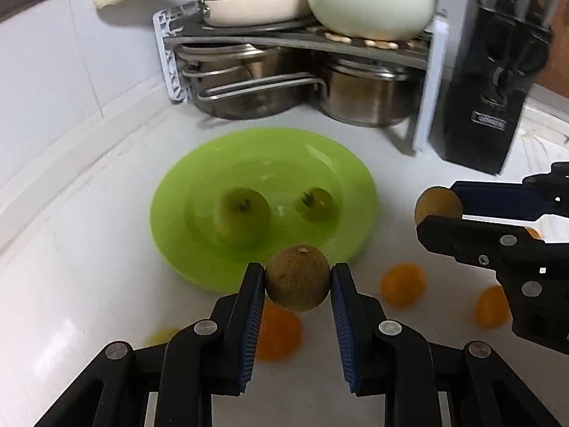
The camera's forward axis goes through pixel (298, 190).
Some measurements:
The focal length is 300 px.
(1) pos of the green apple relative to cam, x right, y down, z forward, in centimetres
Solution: (-4.2, 1.7, 22.8)
